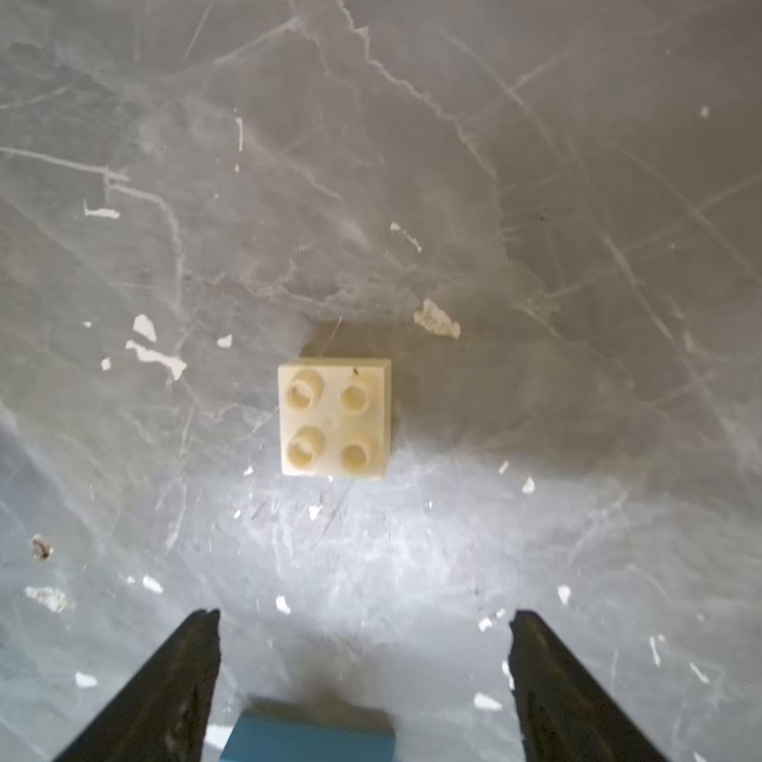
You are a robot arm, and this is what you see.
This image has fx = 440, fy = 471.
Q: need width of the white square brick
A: To fit around the white square brick, the fingers should spread 3.3 cm.
